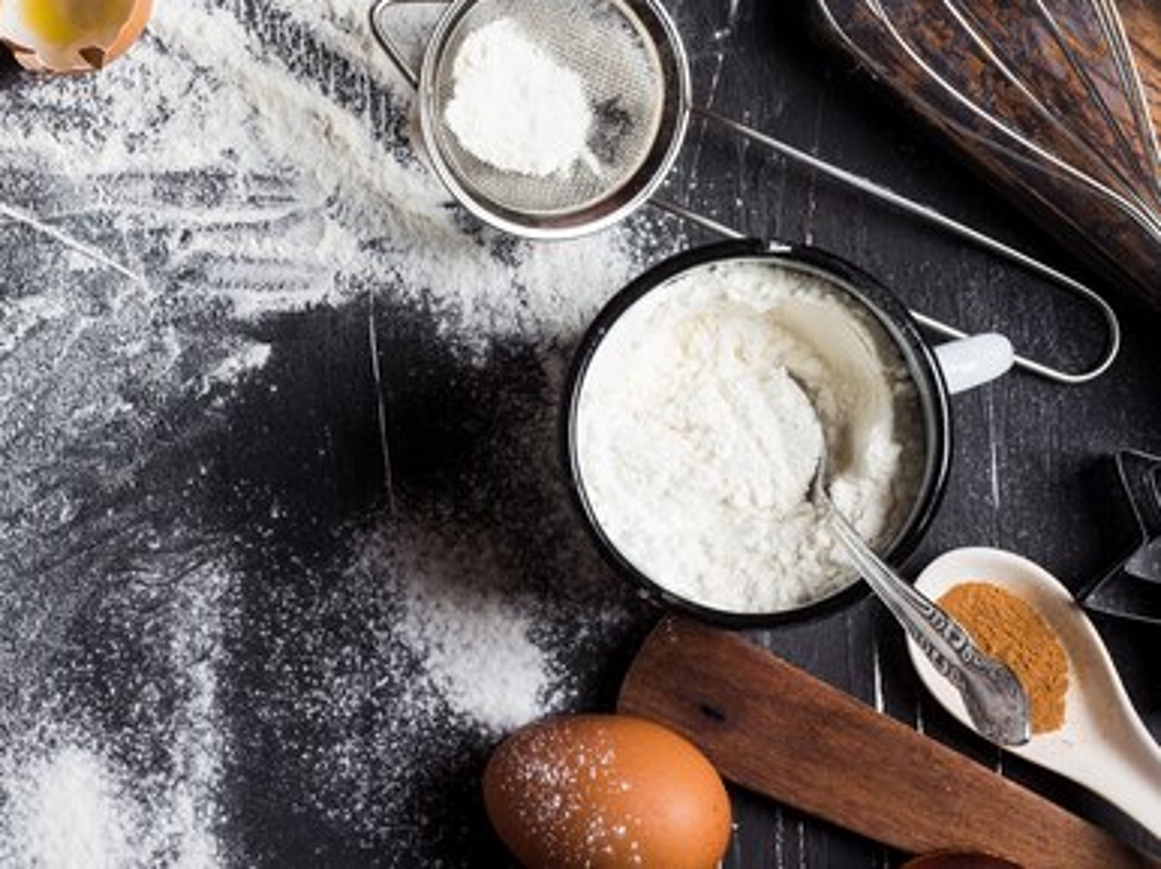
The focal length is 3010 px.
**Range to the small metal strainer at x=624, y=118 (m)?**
0.703

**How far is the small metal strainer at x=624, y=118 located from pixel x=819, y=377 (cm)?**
7.5

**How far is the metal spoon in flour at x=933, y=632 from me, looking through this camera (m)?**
0.659

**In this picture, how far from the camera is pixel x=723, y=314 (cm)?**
68.9

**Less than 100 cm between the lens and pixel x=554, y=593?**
Yes.

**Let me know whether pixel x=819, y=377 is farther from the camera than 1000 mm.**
No.

